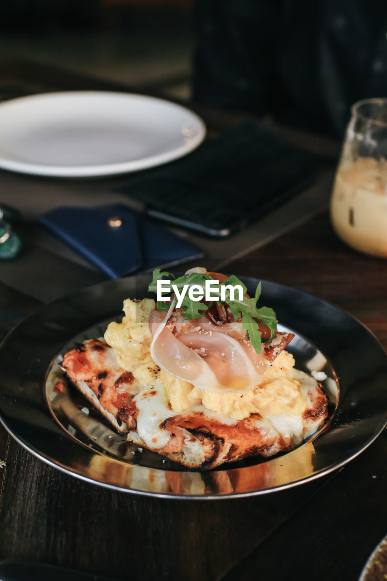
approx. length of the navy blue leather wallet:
142 mm
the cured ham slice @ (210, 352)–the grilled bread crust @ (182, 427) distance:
49 mm
